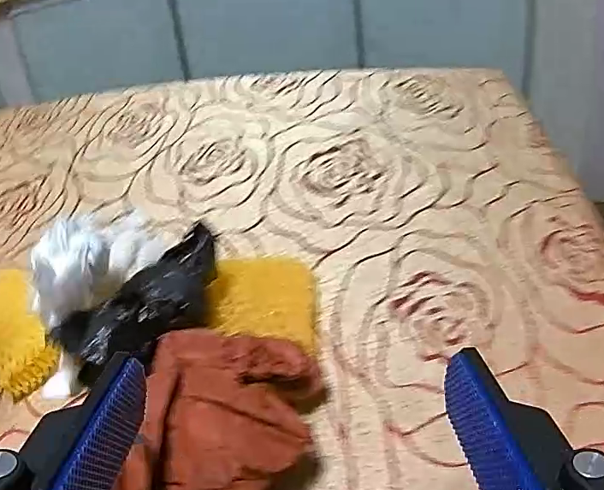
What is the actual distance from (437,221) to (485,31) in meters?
0.873

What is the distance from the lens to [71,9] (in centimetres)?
93.1

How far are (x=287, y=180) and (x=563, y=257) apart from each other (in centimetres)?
18.5

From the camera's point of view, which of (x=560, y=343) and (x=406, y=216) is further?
(x=406, y=216)

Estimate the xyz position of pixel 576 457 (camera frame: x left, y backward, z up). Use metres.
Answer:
(-0.045, -0.074, -0.035)

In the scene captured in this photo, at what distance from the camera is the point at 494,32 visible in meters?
1.000

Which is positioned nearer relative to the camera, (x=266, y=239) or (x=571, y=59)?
(x=266, y=239)

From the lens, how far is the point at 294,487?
0.627ft

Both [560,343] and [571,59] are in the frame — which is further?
[571,59]

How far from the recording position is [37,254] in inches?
7.69

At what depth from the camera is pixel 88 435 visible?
8.4 cm

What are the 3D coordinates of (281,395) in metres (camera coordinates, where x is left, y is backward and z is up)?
(0.008, -0.203, -0.059)

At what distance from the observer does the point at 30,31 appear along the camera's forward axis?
94.9cm

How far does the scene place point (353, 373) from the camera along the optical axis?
0.762 feet

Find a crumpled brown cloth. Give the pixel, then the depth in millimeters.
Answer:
(228, 438), 163 millimeters

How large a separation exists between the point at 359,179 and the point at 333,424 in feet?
0.602

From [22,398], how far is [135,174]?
0.203m

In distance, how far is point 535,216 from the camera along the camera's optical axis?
0.302 metres
